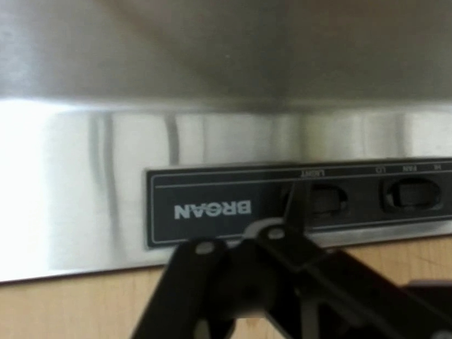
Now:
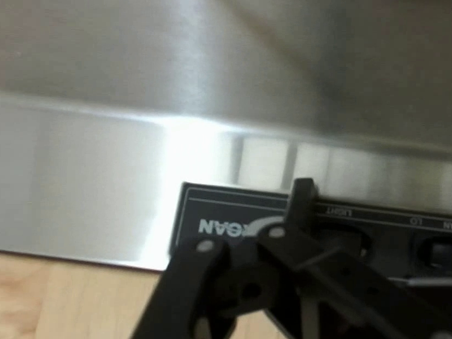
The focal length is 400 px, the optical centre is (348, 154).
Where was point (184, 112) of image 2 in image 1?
[131, 96]
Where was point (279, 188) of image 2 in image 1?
[249, 160]
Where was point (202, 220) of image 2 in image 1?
[176, 207]
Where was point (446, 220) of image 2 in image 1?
[404, 164]
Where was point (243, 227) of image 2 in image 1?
[223, 205]
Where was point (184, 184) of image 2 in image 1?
[147, 173]
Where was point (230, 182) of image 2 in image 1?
[194, 162]
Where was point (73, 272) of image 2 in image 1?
[28, 293]
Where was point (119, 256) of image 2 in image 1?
[86, 263]
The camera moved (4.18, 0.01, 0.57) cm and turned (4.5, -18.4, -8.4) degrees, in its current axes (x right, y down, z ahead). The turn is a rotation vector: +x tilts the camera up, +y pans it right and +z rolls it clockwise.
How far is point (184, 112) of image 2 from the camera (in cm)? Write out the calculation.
Match in image 1: (131, 96)
Lens distortion: small
With the camera's turn undone = (131, 96) rotated by (-4.5, 18.4, 8.4) degrees = (285, 114)
Shift in x = 285 − 184 = 101 px
Pixels from centre = 285 − 348 = -63 px
Depth = (focal length × move right − pixels from centre × move ahead) / shift = (400 × 4.18 − (-63) × 0.57) / 101 = (1672 − (-35.91)) / 101 = 1707.91 / 101 = 16.9 cm
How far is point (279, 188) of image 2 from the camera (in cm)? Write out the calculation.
Match in image 1: (249, 160)
Lens distortion: small
With the camera's turn undone = (249, 160) rotated by (-4.5, 18.4, 8.4) degrees = (377, 186)
Shift in x = 377 − 279 = 98 px
Pixels from centre = 377 − 348 = 29 px
Depth = (focal length × move right − pixels from centre × move ahead) / shift = (400 × 4.18 − 29 × 0.57) / 98 = (1672 − 16.53) / 98 = 1655.47 / 98 = 16.9 cm
